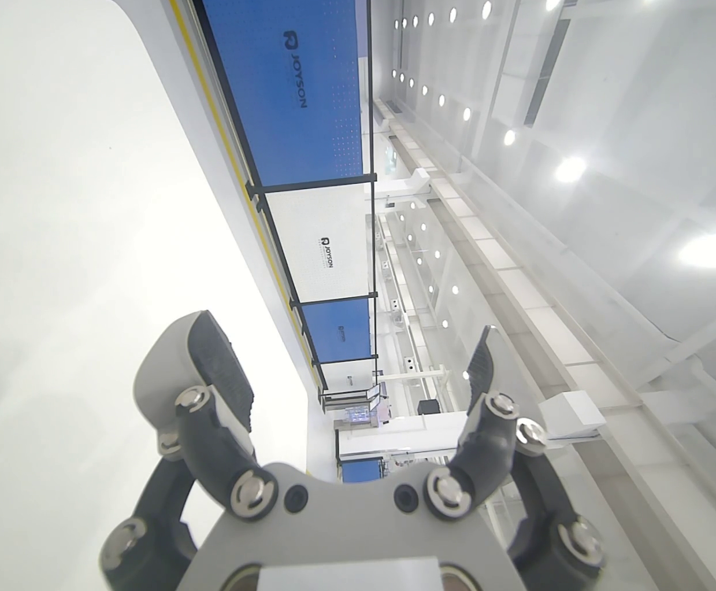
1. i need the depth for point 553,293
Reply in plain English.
Roughly 4.39 m.
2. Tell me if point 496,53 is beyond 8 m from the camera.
nope
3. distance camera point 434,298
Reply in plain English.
7.20 m from the camera.
